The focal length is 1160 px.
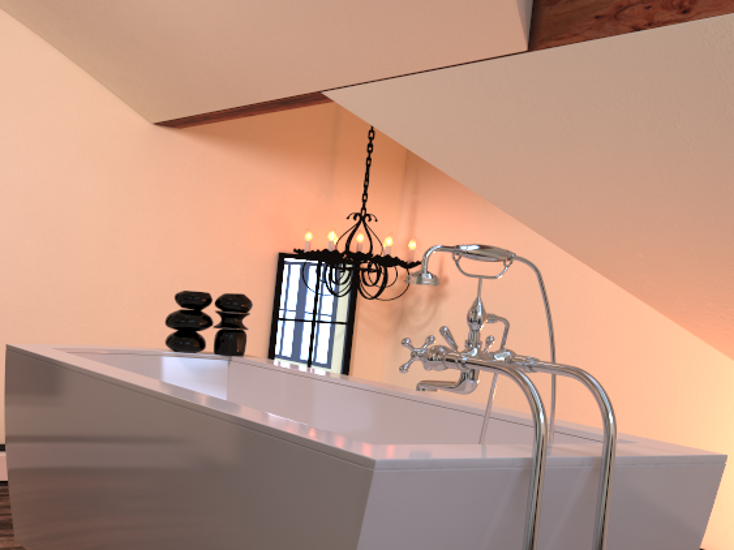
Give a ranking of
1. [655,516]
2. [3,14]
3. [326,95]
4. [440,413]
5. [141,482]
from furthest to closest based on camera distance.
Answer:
[3,14] > [326,95] > [440,413] > [141,482] > [655,516]

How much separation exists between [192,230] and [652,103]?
2957 mm

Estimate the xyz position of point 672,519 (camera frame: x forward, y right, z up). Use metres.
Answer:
(2.13, 0.57, -0.46)

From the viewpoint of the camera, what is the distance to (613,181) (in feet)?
9.82

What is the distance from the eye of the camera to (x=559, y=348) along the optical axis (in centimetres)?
474

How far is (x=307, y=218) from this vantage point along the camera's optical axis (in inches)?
220

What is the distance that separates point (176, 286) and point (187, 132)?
2.27ft

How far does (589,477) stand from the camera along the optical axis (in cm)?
199

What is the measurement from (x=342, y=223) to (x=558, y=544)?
3794mm

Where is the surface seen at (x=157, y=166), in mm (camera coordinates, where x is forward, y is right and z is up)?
(5193, -926, 480)

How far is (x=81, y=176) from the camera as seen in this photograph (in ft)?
16.5

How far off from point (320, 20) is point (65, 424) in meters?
1.38

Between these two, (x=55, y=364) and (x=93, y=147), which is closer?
(x=55, y=364)

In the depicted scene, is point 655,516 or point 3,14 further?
point 3,14

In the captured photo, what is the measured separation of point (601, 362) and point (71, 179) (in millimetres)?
2355

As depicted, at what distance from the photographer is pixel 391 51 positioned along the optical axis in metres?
3.37

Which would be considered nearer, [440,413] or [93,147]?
[440,413]

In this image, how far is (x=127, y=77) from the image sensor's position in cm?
481

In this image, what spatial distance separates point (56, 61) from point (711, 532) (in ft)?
10.6

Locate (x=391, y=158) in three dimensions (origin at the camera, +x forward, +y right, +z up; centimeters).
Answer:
(583, 13, 59)

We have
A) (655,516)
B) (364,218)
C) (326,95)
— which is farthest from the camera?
(364,218)

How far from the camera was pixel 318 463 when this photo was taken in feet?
6.21

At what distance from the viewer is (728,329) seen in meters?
2.98
